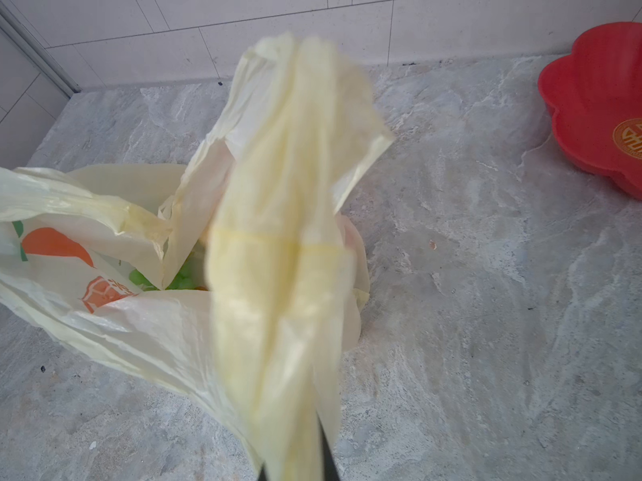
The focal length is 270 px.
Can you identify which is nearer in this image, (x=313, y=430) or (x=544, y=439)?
(x=313, y=430)

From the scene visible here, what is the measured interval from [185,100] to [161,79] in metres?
0.121

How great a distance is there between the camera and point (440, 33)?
1.476ft

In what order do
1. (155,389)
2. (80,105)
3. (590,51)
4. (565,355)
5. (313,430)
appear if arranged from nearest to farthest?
(313,430)
(565,355)
(155,389)
(590,51)
(80,105)

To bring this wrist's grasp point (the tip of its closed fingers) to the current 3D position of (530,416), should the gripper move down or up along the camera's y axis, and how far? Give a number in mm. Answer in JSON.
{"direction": "down", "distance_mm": 91}

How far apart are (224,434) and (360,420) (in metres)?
0.143

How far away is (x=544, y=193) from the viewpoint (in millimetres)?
338

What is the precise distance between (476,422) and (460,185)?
0.246 m

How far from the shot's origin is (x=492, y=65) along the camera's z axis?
43.9 centimetres

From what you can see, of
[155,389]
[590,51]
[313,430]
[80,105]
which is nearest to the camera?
[313,430]

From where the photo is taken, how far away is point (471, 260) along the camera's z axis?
315mm

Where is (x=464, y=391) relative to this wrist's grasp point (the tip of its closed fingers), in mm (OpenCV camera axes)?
(142, 79, 169)

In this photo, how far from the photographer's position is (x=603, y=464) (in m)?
0.230

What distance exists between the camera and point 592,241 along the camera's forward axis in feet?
1.012

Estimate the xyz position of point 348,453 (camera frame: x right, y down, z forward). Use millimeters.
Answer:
(25, 189, 250)

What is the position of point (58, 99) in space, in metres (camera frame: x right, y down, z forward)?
(-0.643, -0.323, 0.625)

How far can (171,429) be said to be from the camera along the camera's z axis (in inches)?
10.87

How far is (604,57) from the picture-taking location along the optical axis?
0.365 m

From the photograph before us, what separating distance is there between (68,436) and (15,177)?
12.19 inches

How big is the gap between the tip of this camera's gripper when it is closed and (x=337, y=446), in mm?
208

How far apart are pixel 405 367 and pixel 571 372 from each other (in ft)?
0.470

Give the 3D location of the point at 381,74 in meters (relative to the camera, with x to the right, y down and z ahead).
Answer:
(0.097, -0.256, 0.472)

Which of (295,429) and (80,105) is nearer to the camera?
(295,429)

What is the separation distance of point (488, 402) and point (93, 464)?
0.418 metres

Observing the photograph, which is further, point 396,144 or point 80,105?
point 80,105

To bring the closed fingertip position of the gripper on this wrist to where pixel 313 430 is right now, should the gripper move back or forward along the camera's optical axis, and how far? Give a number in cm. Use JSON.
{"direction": "back", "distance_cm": 2.0}

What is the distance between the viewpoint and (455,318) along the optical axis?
29.1cm
